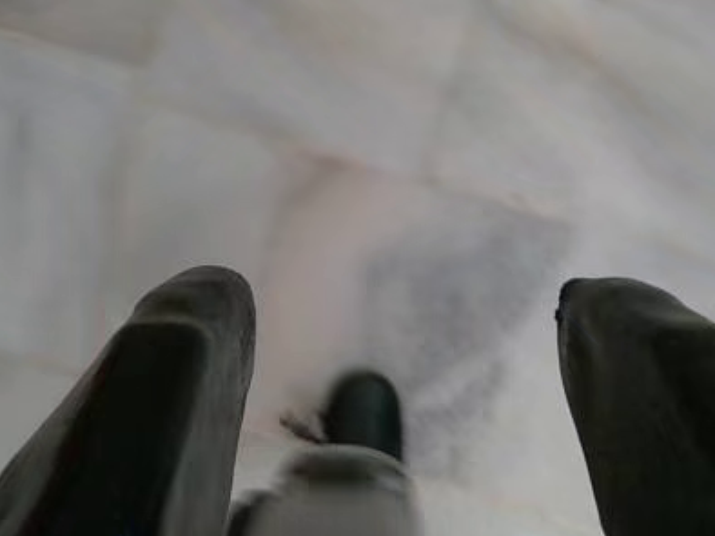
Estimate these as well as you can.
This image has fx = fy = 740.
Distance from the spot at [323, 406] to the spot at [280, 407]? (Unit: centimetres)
approximately 3.9 centimeters
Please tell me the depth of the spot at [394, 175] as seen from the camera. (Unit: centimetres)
approximately 64.0 centimeters
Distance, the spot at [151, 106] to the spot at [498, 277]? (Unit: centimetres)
approximately 36.5 centimeters
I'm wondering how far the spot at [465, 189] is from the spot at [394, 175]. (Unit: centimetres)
approximately 6.4 centimeters
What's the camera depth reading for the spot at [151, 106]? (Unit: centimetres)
approximately 70.4 centimeters
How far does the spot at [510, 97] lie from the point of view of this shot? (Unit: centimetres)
approximately 64.0 centimeters
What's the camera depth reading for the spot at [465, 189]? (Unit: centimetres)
approximately 64.3 centimeters
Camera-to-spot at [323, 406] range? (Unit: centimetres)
approximately 64.5 centimeters
